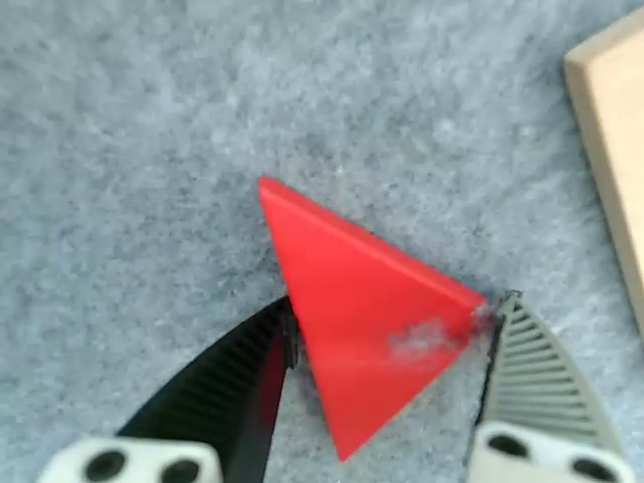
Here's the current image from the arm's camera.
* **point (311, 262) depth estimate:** 0.104 m
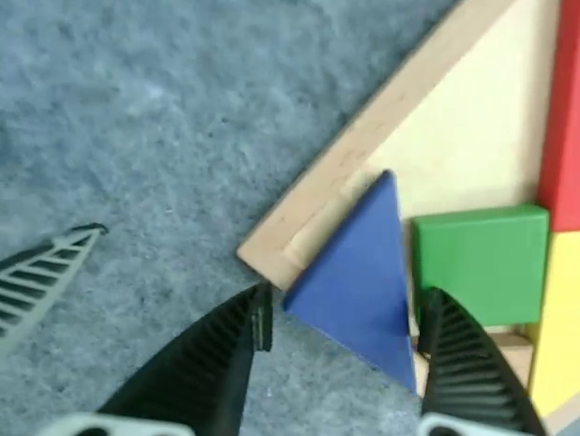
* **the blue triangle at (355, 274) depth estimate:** 0.116 m
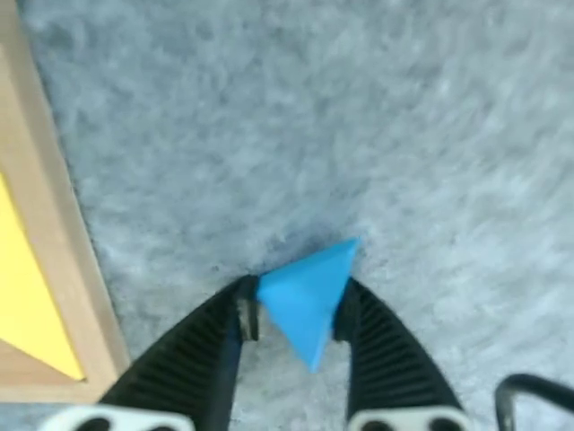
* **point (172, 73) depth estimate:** 0.090 m
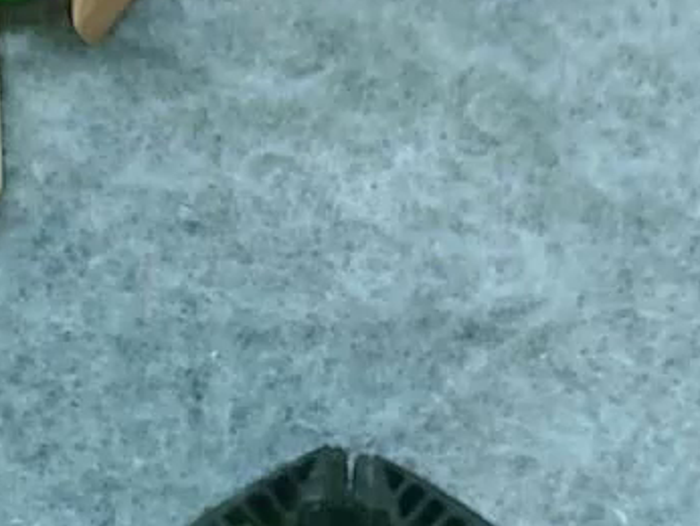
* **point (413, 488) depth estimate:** 0.115 m
